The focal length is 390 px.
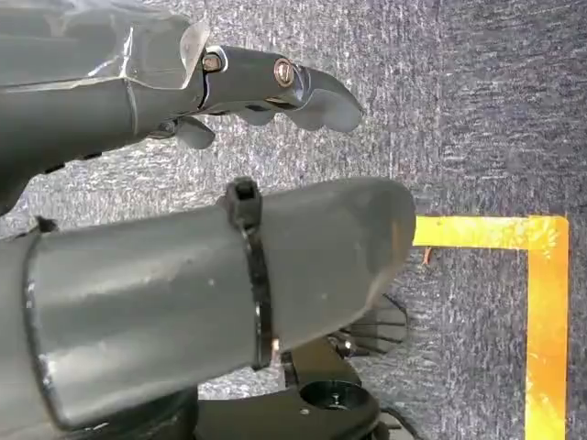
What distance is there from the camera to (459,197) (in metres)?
0.588

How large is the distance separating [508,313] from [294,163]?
393mm

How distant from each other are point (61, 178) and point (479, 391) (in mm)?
963

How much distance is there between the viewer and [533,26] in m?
0.551

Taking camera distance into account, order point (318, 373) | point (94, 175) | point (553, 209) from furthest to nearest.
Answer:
point (94, 175) → point (553, 209) → point (318, 373)

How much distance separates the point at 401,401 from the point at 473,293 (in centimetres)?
20.4

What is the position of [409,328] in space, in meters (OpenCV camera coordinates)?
(0.176, 0.167, 0.616)

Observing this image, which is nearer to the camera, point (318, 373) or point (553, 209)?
point (318, 373)

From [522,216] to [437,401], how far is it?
29.8cm

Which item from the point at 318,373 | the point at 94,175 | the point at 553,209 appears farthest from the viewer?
the point at 94,175

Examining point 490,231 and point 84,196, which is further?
point 84,196

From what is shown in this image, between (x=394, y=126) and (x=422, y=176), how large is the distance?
89 millimetres

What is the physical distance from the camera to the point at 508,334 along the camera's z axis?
22.41 inches

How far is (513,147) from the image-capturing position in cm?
56.2

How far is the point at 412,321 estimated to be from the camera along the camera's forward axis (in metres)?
0.614

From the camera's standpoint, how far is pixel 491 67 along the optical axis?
570 millimetres

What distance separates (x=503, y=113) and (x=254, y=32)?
1.422ft

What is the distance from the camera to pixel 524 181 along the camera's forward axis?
0.559m

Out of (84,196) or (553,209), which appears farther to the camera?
(84,196)

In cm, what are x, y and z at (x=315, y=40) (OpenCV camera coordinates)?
(3.5, -30.3, 66.7)

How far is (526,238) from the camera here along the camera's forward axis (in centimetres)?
55.9

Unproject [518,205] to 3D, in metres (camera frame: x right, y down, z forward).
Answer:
(0.308, -0.020, 0.562)

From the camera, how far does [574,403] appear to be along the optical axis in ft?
1.790
